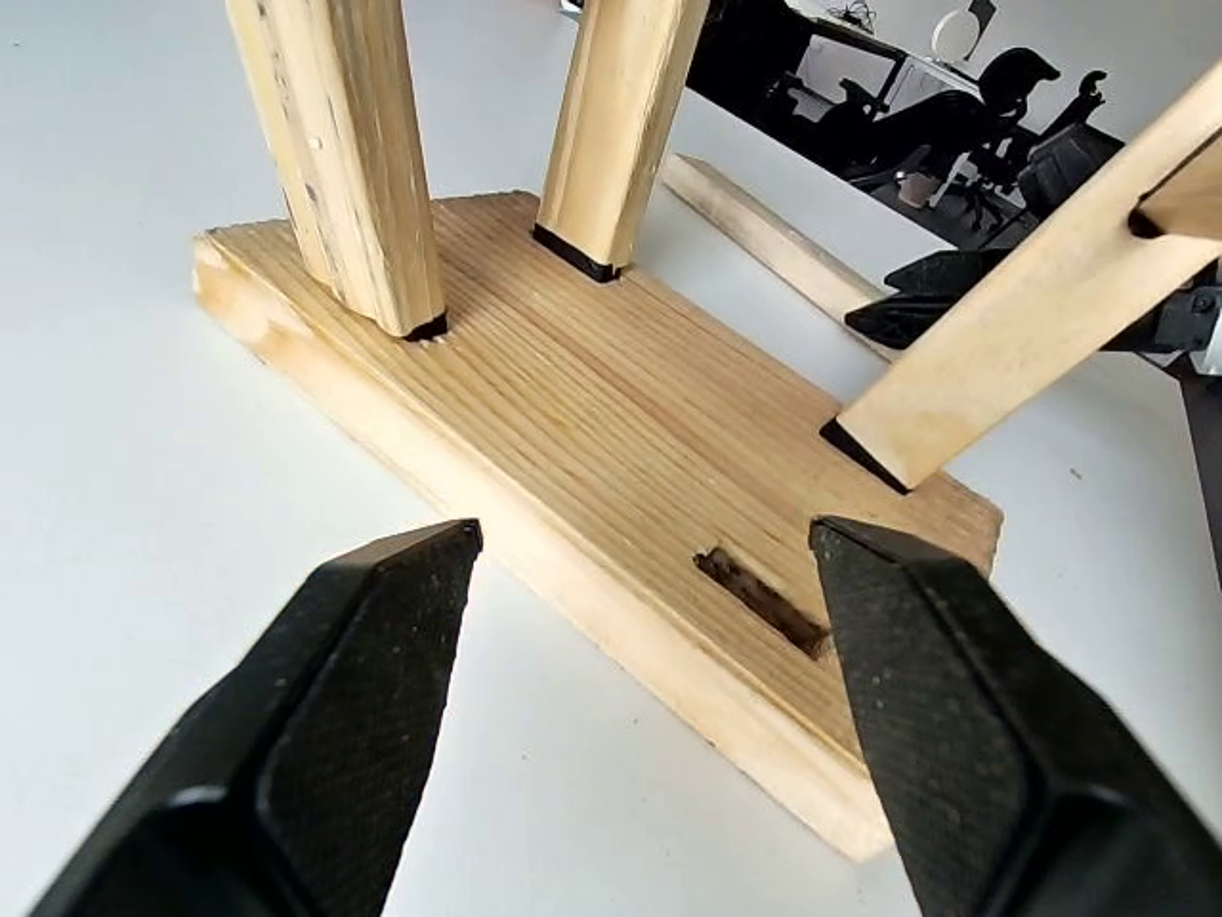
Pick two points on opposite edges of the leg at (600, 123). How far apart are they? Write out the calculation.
Actual size ≈ 4.1 cm
Edge pixels: (561, 111), (663, 143)
Size in the image = √((663 - 561)² + (143 - 111)²) = 107 px
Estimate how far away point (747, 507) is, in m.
0.183
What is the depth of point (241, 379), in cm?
18.1
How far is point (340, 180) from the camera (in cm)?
15.3
